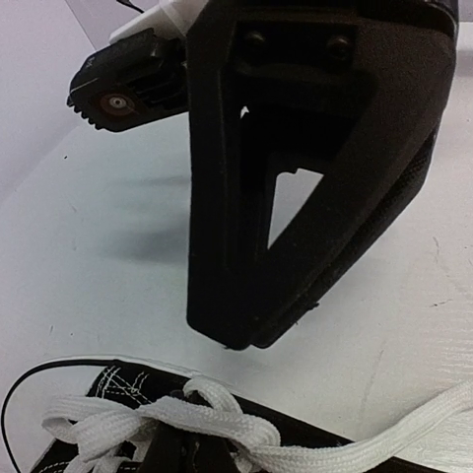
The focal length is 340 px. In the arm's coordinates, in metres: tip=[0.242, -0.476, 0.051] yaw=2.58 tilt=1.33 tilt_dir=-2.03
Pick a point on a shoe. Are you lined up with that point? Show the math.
Shoe: at (148, 418)
Where the gripper would land if it went straight down: (240, 434)
Gap right in the picture ≈ -0.013 m
Gap up in the picture ≈ -0.006 m, after correcting for the viewing angle (in raw pixels, the point is above the landing spot)
Picture right, in the arm's axes = (cos(yaw), sin(yaw)) = (cos(2.58), sin(2.58)) = (-0.846, 0.533)
Picture up, in the arm's axes = (-sin(yaw), cos(yaw)) = (-0.533, -0.846)
Move = gap right * picture right + gap up * picture up = -0.013 * (-0.846, 0.533) + (-0.006) * (-0.533, -0.846) = (0.014, -0.002) m
New position = tip + move = (0.242, -0.476) + (0.014, -0.002) = (0.256, -0.478) m
Length of the move = sqrt(0.014^2 + (-0.002)^2) = 0.014 m
Lined up (within 0.02 m)? 0.014 < 0.02, so yes
